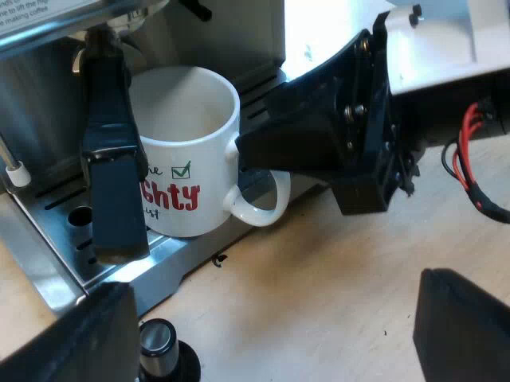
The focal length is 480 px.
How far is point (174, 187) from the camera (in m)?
0.309
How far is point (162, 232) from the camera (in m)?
0.355
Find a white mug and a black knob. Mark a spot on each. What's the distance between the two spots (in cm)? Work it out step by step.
White mug: pixel (188, 151), depth ≈ 28.5 cm
Black knob: pixel (160, 346), depth ≈ 28.6 cm
Offset across the image ≈ 11.6 cm
Depth offset = 28.6 - 28.5 = 0.1 cm
Straight-line distance = sqrt(offset across the image^2 + depth offset^2) = sqrt(11.6^2 + 0.1^2) = 11.6 cm
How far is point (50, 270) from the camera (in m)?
0.331
